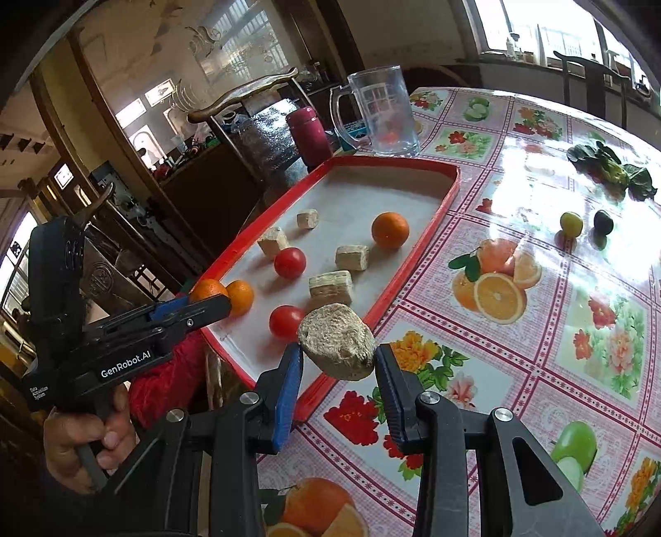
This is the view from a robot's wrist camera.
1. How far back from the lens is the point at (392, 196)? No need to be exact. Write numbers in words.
Two hundred eighty-nine millimetres
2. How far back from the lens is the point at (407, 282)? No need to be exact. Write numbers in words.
Two hundred ten millimetres
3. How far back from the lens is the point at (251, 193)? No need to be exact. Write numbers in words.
One thousand one hundred twenty-eight millimetres
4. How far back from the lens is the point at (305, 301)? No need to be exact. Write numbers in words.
Two hundred thirty-two millimetres
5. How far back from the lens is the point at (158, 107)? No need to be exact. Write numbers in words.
Two thousand eight hundred fifty-six millimetres
